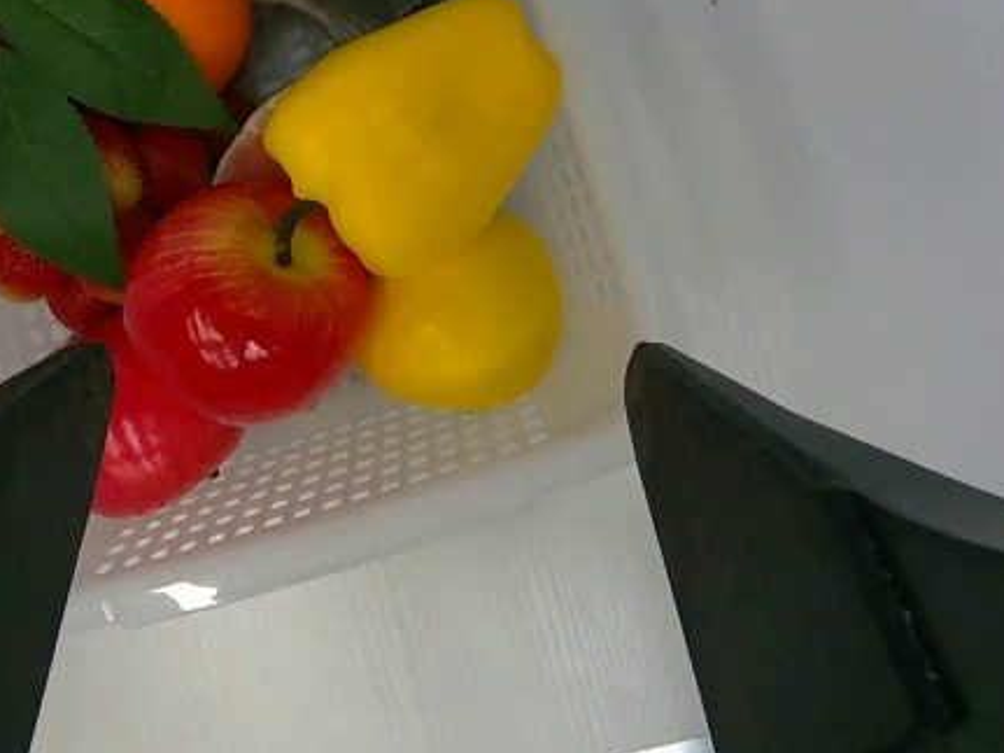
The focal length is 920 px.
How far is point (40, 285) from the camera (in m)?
0.349
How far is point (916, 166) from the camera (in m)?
0.376
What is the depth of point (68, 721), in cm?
40.0
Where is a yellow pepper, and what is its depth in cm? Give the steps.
Position in the image: (415, 127)
Endpoints: (320, 201), (547, 50)
Apparent size = √((547 - 320)² + (201 - 50)²) = 273 px
Real size ≈ 8.4 cm
Depth = focal length × real size / apparent size = 920 × 8.4 / 273 = 28.3 cm
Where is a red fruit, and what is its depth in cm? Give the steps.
Position in the image: (250, 297)
Endpoints: (167, 218), (331, 383)
Apparent size = √((331 - 167)² + (383 - 218)²) = 233 px
Real size ≈ 7.5 cm
Depth = focal length × real size / apparent size = 920 × 7.5 / 233 = 29.6 cm
